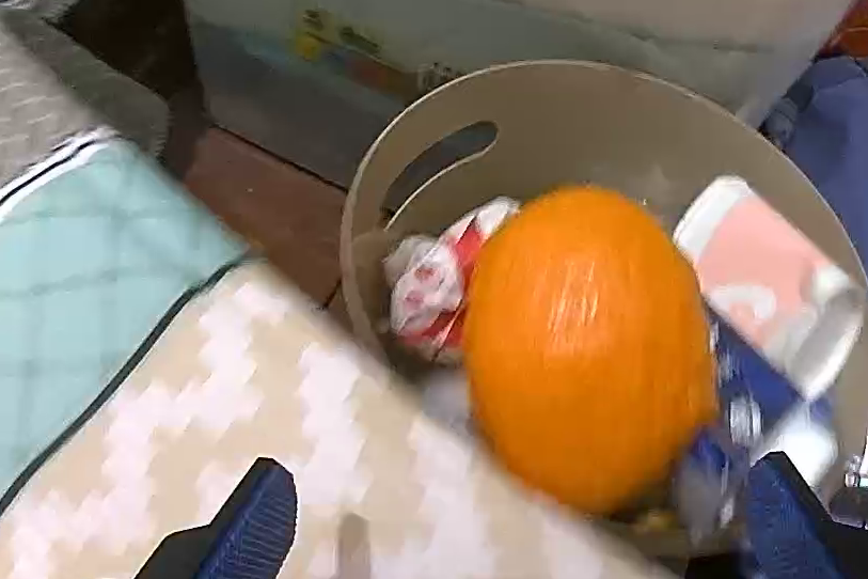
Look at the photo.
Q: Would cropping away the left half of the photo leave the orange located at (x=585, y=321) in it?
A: yes
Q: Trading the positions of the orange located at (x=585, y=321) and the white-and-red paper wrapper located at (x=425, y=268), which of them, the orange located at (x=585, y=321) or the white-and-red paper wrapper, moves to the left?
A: the orange
